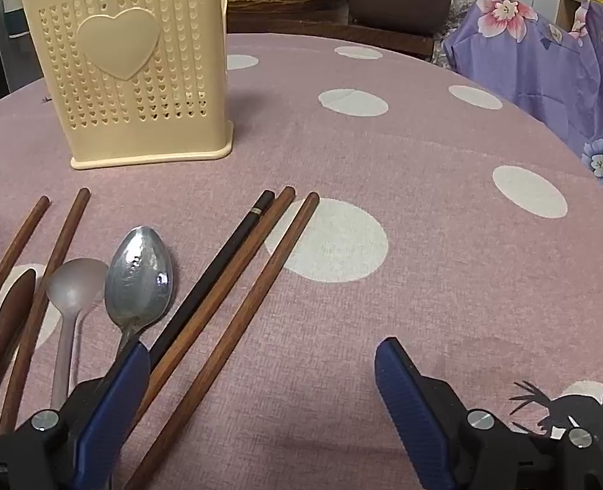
(1) If I'm looking through this camera, how far away is the larger spoon at (138,278)? I need it in cm.
Solution: 17 centimeters.
(2) i need the depth for the surface at (190,427)
I need it in cm.
Solution: 13 centimeters.
(3) What's the depth of the surface at (107,94) in this frame? I need it in cm.
Solution: 23 centimeters.
(4) Find the distance between the surface at (139,136) and the camera. I need it in cm.
Solution: 25 centimeters.
(5) The surface at (181,187) is how far from the camera? I need it in cm.
Solution: 25 centimeters.
(6) Please report the distance between the lens and the surface at (410,174). I need it in cm.
Solution: 27 centimeters.
(7) The surface at (68,118) is how far from the camera? I need it in cm.
Solution: 23 centimeters.
